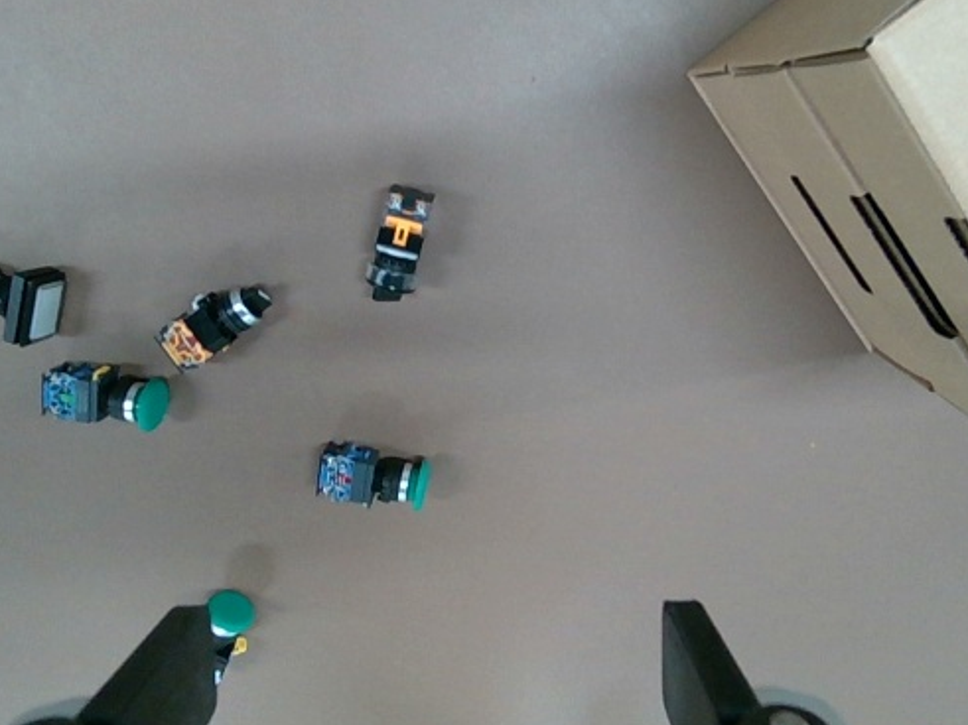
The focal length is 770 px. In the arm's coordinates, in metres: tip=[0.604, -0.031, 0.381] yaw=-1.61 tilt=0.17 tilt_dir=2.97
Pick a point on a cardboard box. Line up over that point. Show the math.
Cardboard box: pixel (915, 107)
Where the gripper would land: (480, 269)
Offset right in the picture ~ 0.158 m
Offset up in the picture ~ 0.104 m
Picture right, in the arm's axes = (cos(yaw), sin(yaw)) = (cos(-1.61), sin(-1.61)) = (-0.039, -0.999)
Picture up, in the arm's axes = (-sin(yaw), cos(yaw)) = (0.999, -0.039)
Move = offset right * picture right + offset up * picture up = 0.158 * (-0.039, -0.999) + 0.104 * (0.999, -0.039) = (0.098, -0.162) m
New position = tip + move = (0.604, -0.031) + (0.098, -0.162) = (0.702, -0.193) m
Distance to move = sqrt(0.098**2 + (-0.162)**2) = 0.189 m
Lined up to begin with (within 0.02 m)? 0.189 >= 0.02, so no
